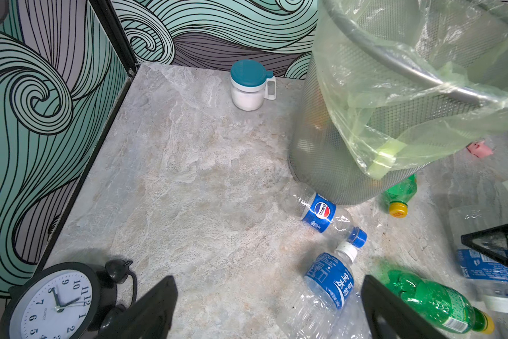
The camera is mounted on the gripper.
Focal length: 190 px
> how to center the jaws on the black alarm clock? left or right, up or down, how much
Answer in centimeters. Round it.
left: 27 cm; down: 17 cm
> Compute the x-y correction (end-effector frame, no approach) needed to point the gripper at the teal lid at column 249, row 73. Answer in centimeters. Round it.
left: 4 cm; up: 8 cm
> With 30 cm more along my pointing direction, would I still be short of the teal lid at column 249, row 73? Answer yes or no.
yes
> How far is the black alarm clock beyond where the jaws currently end, along the gripper axis, in centimeters? Round it.
10 cm
